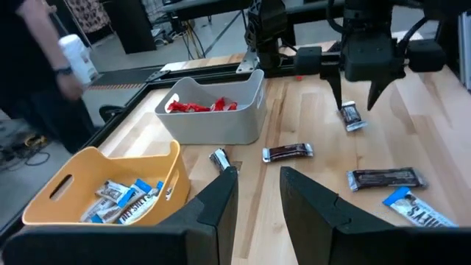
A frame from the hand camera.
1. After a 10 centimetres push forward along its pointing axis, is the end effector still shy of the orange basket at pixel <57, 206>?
yep
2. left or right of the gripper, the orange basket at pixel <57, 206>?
The orange basket at pixel <57, 206>? left.
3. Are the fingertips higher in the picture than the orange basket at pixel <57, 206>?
Yep.
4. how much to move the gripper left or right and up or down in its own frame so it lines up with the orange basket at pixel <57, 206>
Go 28.2 centimetres left and 16.8 centimetres down.
